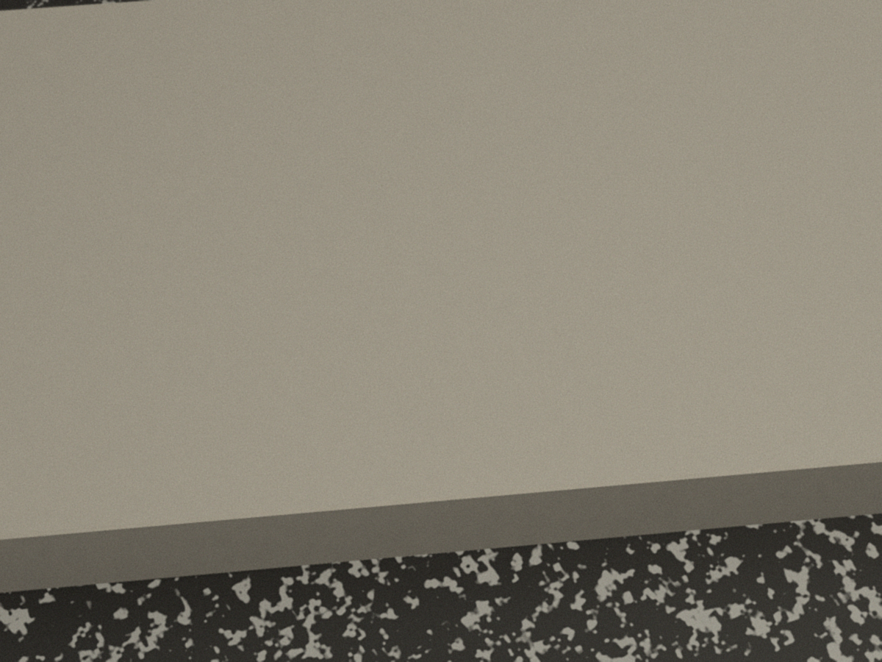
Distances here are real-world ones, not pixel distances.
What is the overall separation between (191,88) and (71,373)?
0.284 feet

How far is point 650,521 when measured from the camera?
0.361 metres

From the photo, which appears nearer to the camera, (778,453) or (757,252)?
(778,453)

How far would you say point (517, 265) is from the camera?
370 millimetres

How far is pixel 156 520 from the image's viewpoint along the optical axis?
0.336 metres

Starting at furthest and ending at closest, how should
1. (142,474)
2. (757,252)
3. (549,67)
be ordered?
(549,67) > (757,252) > (142,474)

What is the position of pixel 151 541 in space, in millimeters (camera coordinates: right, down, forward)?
(-64, 47, 343)

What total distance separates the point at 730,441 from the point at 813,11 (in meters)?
0.133

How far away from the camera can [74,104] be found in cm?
39.4

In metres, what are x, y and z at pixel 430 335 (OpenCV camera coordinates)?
(-0.002, 0.001, 0.360)

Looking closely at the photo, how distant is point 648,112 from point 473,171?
0.049 m

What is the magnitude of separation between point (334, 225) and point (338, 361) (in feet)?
0.125

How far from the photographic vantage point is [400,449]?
0.345m

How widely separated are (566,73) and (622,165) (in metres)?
0.032

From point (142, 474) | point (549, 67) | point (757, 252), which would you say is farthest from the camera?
point (549, 67)

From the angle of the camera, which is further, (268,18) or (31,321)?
(268,18)

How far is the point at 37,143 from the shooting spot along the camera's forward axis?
1.273ft

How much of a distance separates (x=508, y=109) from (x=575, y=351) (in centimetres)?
7.3

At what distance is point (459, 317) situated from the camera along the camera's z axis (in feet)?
1.189

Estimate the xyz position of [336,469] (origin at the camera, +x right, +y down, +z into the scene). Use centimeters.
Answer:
(-2.3, 3.1, 34.2)

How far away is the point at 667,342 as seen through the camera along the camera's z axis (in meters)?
0.359

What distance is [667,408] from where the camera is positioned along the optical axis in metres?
0.350

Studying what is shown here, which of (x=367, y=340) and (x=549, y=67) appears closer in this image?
(x=367, y=340)
